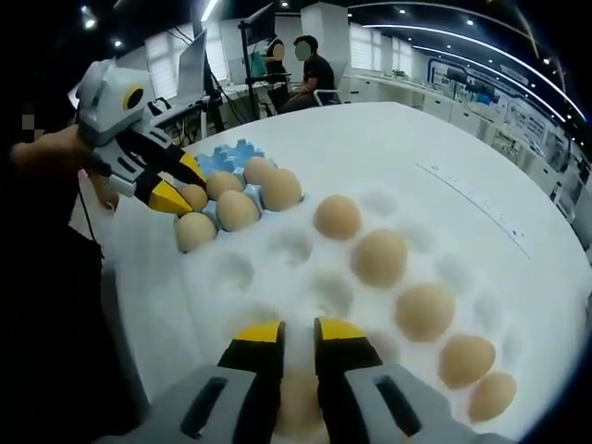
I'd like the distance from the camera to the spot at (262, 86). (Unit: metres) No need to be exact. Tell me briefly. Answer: Depth: 1.5 meters.
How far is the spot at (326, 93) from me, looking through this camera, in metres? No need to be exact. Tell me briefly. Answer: 1.5 meters from the camera.
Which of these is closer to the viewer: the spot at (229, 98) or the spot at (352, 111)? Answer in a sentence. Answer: The spot at (352, 111) is closer to the camera.
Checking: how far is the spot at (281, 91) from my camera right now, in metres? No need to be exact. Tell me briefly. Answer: About 1.7 meters.
